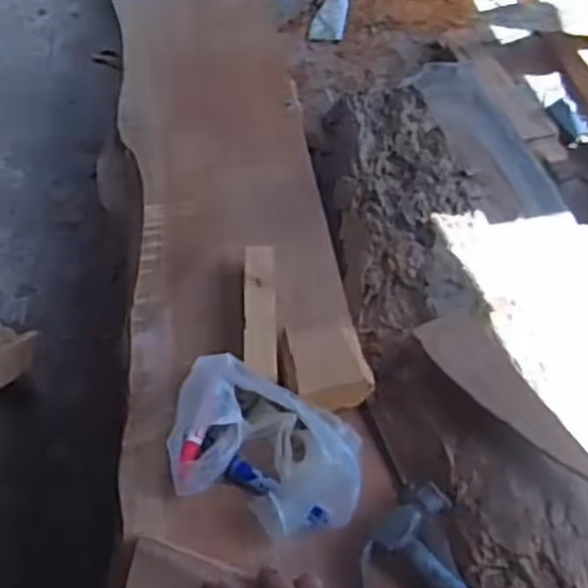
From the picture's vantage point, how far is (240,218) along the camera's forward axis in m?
1.056

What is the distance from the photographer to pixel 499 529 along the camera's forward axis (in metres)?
0.740

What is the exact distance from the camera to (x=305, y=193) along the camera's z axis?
1.094 meters

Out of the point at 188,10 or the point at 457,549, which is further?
the point at 188,10

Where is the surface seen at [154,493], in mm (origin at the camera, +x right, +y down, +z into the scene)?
(-139, 197, 786)

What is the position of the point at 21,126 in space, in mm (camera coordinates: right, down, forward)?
(-531, -326, 1514)

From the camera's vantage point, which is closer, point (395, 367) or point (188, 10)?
point (395, 367)

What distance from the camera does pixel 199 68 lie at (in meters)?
1.446

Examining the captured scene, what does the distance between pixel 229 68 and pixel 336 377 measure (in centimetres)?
82.9

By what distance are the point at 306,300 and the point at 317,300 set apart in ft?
0.044

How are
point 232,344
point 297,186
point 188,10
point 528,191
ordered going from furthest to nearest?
point 188,10, point 528,191, point 297,186, point 232,344

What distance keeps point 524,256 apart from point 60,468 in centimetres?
69.0

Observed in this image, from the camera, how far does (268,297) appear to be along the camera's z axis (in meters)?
0.932

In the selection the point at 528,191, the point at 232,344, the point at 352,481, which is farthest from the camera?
the point at 528,191

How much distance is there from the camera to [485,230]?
1.090 meters

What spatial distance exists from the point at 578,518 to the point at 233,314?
421mm

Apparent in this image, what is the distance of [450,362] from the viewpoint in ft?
2.749

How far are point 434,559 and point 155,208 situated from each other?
0.607m

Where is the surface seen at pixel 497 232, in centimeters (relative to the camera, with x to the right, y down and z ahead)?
(28.0, -8.5, 110.0)

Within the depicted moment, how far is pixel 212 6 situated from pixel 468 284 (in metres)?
0.893

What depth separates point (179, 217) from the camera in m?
1.065

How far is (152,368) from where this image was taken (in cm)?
89.2

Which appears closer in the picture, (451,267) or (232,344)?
(232,344)
